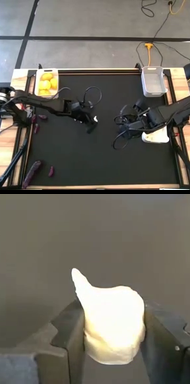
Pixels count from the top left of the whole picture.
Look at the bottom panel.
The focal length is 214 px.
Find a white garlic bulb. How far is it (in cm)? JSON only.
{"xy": [109, 314], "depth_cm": 8.2}
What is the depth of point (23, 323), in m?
0.174
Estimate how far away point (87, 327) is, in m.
0.084
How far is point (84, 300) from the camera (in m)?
0.087
